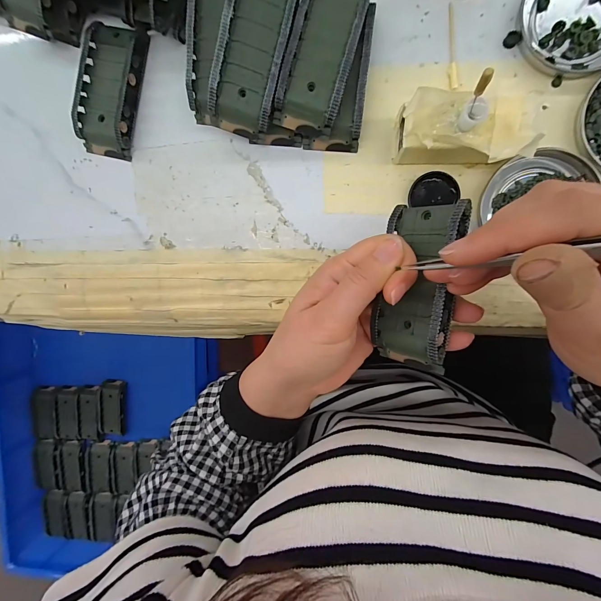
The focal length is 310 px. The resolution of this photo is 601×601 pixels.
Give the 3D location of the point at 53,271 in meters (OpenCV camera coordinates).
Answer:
(-0.225, -0.026, 0.278)

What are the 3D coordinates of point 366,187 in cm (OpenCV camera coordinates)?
(5.2, -8.9, 23.9)

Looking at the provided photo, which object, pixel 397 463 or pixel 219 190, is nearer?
pixel 397 463

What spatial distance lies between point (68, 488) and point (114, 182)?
24.08 inches

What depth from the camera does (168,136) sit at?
256 millimetres

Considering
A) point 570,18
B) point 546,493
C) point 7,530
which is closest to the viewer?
point 546,493

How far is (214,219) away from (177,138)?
7.4 cm

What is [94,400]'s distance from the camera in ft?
1.793

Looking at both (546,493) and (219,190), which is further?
(219,190)

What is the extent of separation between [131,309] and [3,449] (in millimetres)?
494

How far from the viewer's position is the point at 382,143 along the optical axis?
235 millimetres

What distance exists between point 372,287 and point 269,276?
0.113m

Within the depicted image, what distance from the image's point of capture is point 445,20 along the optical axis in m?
0.222

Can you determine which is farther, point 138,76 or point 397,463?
point 138,76

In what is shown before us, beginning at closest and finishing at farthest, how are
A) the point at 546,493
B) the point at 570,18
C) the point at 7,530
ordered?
1. the point at 546,493
2. the point at 570,18
3. the point at 7,530

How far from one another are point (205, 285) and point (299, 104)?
0.153 metres

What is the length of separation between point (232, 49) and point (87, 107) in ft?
0.443

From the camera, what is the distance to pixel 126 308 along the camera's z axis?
0.886 feet

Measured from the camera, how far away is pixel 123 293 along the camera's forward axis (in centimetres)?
26.7

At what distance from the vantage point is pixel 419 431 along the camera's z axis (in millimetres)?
208

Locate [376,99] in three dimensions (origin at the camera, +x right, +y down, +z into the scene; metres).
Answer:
(0.058, -0.152, 0.233)

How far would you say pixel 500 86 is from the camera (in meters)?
0.192

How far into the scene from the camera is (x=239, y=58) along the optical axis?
210mm
